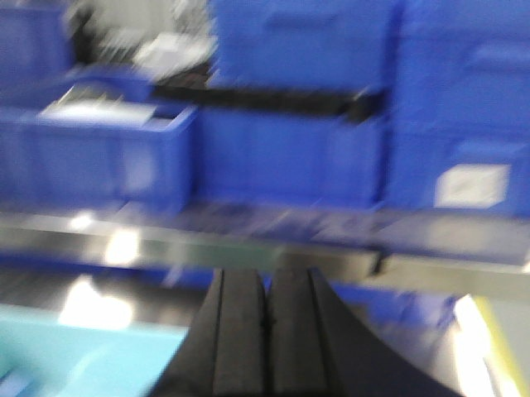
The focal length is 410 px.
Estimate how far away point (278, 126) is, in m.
0.70
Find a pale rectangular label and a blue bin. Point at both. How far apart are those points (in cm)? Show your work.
Pale rectangular label: pixel (472, 186), depth ≈ 70.4 cm
Blue bin: pixel (497, 99), depth ≈ 63.5 cm
Difference across the image ≈ 13.5 cm
Depth difference = 70.4 - 63.5 = 6.9 cm
Straight-line distance = √(difference across the image² + depth difference²) = √(13.5² + 6.9²) = 15.2 cm
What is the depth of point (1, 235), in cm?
66.2
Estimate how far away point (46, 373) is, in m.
0.47
